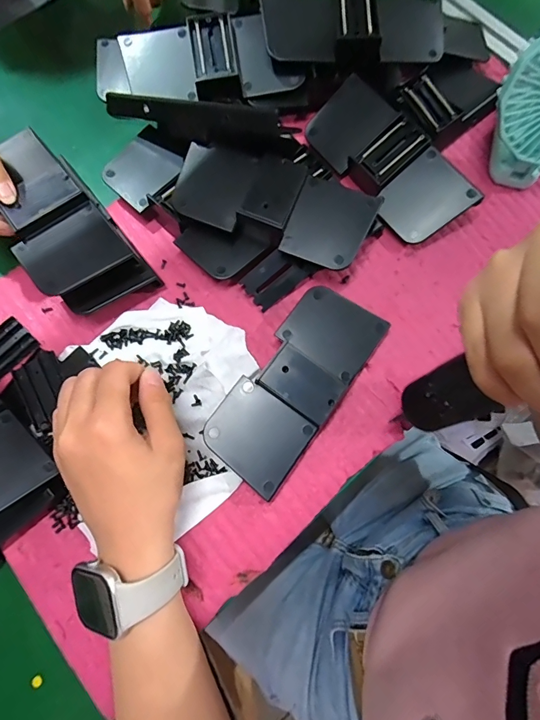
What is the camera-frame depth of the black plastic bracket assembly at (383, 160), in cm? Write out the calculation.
Opposite edges: (328, 100), (448, 224)
Actual size across the view ≈ 15.4 cm
Size in pixels = sqrt((448 - 328)^2 + (224 - 100)^2) = 173 px
Focal length ≈ 390 px
Distance = focal length * actual size / size in pixels = 390 * 15.4 / 173 = 34.7 cm
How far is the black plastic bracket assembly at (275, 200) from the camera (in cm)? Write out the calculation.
Opposite edges: (179, 179), (370, 230)
Actual size across the view ≈ 16.3 cm
Size in pixels = sqrt((370 - 179)^2 + (230 - 179)^2) = 198 px
Distance = focal length * actual size / size in pixels = 390 * 16.3 / 198 = 32.1 cm
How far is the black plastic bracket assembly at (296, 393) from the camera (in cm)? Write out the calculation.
Opposite edges: (353, 302), (232, 470)
Actual size across the view ≈ 16.2 cm
Size in pixels = sqrt((353 - 232)^2 + (470 - 302)^2) = 207 px
Distance = focal length * actual size / size in pixels = 390 * 16.2 / 207 = 30.5 cm
